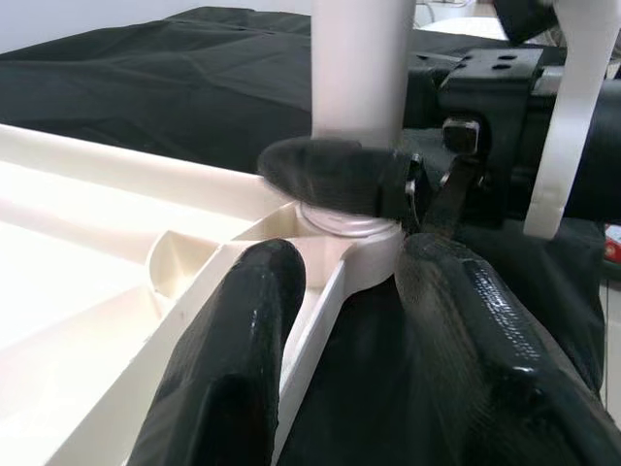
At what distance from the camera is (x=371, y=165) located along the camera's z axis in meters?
0.12

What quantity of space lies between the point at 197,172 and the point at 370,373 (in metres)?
0.12

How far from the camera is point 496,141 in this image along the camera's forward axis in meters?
0.12

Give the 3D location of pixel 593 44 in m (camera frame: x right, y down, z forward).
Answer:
(0.066, -0.044, 0.093)

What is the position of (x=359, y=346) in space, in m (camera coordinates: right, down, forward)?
(0.019, 0.048, 0.165)

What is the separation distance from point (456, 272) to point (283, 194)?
13.9 cm

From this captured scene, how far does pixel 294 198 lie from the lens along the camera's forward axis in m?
0.19

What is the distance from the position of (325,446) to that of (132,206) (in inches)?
6.11

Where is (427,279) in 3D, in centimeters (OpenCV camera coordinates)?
(2.2, 0.9, 7.7)

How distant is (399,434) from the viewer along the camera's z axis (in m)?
0.14

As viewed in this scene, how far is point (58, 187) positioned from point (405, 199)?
202mm

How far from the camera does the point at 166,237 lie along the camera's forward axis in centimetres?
18.1

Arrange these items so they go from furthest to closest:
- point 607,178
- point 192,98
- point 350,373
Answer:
1. point 192,98
2. point 350,373
3. point 607,178

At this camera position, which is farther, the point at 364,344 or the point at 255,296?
the point at 364,344

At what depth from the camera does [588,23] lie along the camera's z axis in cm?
9.2

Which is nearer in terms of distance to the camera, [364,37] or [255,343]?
[255,343]

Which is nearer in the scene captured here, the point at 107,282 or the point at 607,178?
the point at 607,178

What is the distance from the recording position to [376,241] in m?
0.16

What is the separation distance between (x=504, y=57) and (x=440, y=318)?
97 millimetres

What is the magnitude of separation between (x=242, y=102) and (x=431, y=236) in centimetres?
33.6

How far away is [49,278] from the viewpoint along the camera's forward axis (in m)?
0.19

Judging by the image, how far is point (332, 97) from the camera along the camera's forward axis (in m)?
0.14

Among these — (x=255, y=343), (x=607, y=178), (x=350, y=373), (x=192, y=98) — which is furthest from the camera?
(x=192, y=98)
